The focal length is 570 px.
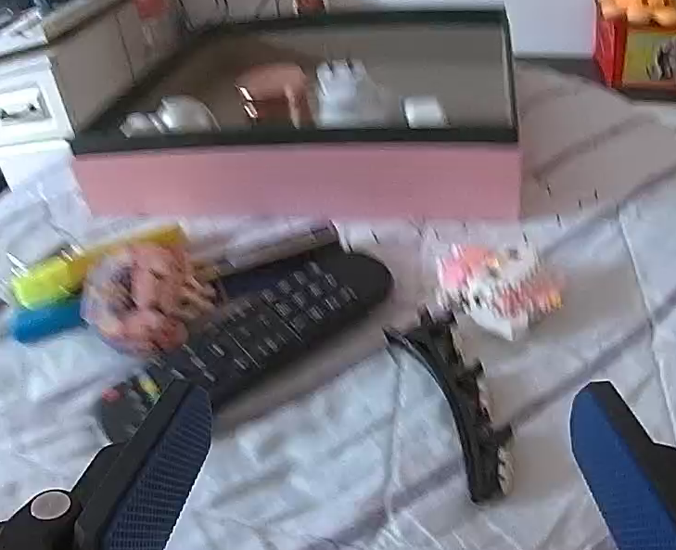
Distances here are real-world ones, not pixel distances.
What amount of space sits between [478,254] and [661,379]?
9.8 centimetres

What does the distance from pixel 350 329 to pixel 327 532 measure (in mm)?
97

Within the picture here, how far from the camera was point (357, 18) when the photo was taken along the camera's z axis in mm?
460

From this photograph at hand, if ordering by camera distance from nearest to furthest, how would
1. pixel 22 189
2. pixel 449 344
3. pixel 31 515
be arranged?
pixel 31 515
pixel 449 344
pixel 22 189

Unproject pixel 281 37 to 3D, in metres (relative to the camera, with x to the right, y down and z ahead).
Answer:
(-0.054, -0.213, 0.485)

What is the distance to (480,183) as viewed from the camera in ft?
0.933

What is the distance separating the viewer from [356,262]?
0.888ft

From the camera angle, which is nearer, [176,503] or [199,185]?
[176,503]

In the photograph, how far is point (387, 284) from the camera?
0.840ft

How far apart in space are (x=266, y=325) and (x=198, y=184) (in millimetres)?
121

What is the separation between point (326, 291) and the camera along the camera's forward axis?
25.7cm

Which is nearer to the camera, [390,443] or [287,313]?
[390,443]

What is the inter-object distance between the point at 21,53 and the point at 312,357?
3.531ft

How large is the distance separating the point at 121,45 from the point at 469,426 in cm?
125.8

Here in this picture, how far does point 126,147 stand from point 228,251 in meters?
0.093

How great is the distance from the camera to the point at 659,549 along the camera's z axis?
67 millimetres

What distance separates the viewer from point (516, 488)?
7.07 inches

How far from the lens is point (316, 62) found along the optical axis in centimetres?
49.1

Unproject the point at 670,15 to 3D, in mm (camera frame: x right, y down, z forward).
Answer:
(682, -534, 948)

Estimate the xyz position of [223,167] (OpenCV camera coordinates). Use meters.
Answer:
(-0.065, -0.060, 0.315)

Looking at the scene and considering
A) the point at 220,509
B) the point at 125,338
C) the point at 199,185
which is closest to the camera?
the point at 220,509

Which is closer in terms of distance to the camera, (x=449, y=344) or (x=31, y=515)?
(x=31, y=515)

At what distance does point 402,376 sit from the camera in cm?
22.9
